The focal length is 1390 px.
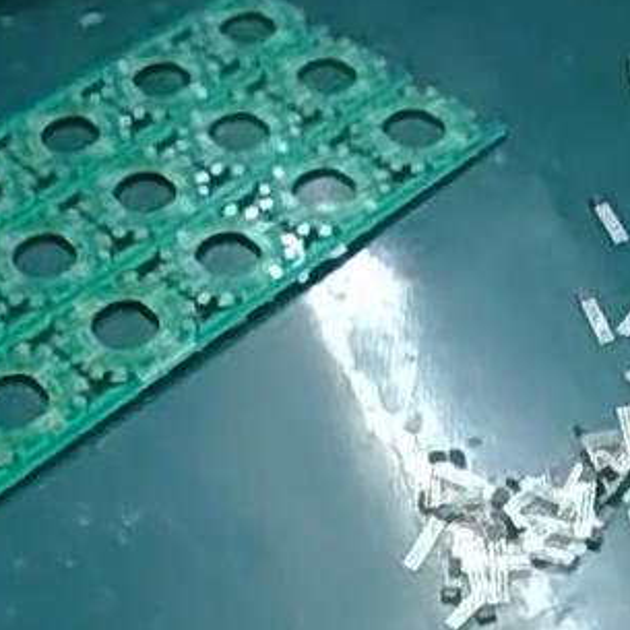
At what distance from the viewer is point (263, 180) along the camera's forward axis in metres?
0.404

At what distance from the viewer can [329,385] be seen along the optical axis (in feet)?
1.125

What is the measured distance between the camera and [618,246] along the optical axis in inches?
14.28

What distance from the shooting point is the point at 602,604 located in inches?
11.42

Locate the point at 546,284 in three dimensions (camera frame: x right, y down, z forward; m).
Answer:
(0.060, -0.008, 0.358)

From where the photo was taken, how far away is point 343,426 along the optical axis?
0.332 meters

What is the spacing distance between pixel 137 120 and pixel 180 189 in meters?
0.042

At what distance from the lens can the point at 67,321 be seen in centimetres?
37.4

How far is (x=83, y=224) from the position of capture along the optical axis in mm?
401

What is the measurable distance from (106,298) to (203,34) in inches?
4.92

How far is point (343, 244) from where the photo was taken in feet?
1.256

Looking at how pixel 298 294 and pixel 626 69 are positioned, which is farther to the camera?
pixel 626 69

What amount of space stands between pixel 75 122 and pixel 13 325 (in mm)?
90

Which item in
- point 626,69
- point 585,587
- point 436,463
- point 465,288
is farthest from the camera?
point 626,69

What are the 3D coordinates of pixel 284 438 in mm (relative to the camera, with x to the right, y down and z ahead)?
(-7, 30, 336)

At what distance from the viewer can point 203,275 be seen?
1.246 feet

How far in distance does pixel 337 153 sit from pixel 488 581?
0.157 meters

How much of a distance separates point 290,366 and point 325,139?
0.091m

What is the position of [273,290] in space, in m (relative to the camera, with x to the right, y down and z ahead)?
(-0.011, -0.007, 0.373)

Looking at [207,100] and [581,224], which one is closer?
[581,224]

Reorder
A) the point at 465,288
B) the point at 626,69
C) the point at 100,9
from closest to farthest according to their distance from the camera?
the point at 465,288 < the point at 626,69 < the point at 100,9

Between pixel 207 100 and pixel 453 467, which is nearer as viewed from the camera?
pixel 453 467

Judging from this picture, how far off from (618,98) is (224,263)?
13.0 centimetres
